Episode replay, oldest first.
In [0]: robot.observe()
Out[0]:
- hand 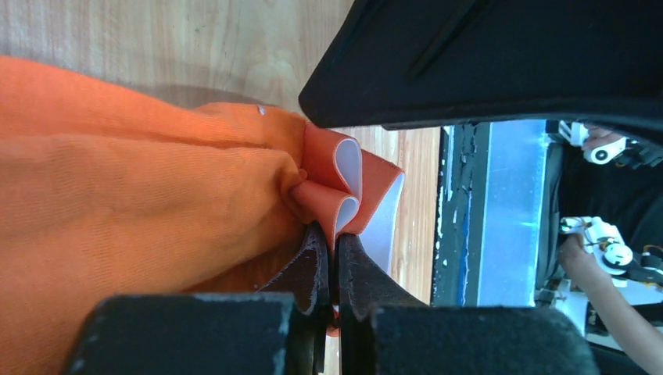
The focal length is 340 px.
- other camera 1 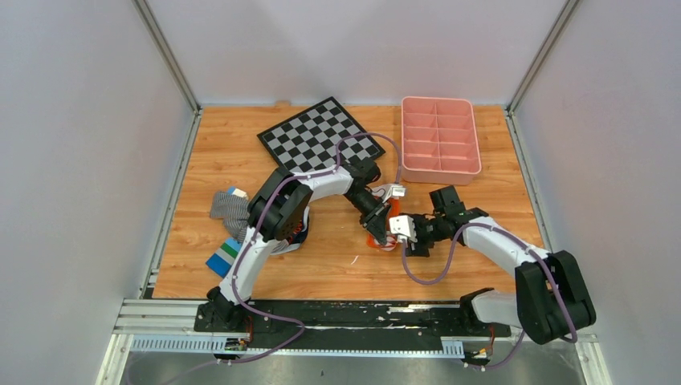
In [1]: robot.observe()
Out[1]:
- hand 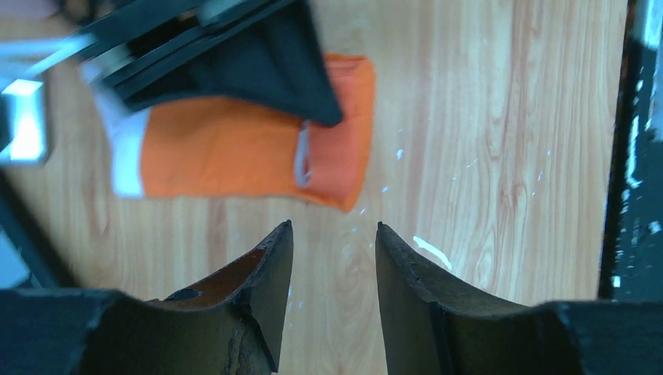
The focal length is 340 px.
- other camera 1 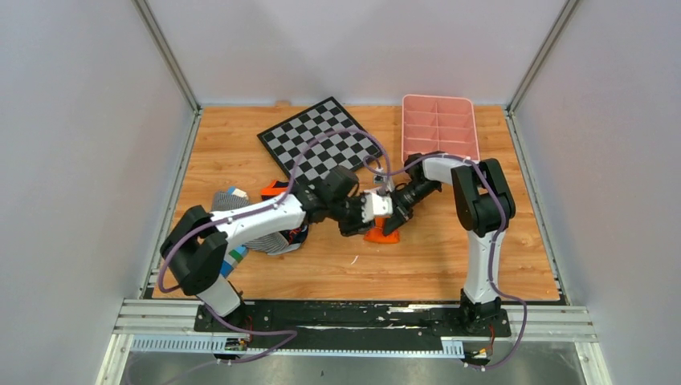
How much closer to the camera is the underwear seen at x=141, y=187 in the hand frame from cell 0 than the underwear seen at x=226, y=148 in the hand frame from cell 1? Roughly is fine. 13 cm
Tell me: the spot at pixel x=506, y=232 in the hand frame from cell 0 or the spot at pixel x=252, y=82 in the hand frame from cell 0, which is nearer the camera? the spot at pixel x=252, y=82 in the hand frame from cell 0
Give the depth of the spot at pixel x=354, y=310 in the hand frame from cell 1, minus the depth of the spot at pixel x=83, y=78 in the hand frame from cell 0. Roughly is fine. 16 cm
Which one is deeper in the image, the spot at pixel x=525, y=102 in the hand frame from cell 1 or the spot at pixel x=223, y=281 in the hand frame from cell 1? the spot at pixel x=525, y=102 in the hand frame from cell 1
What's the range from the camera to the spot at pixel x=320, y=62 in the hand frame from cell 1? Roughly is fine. 19 cm
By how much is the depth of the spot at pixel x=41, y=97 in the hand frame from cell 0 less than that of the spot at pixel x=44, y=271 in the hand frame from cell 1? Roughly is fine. 17 cm
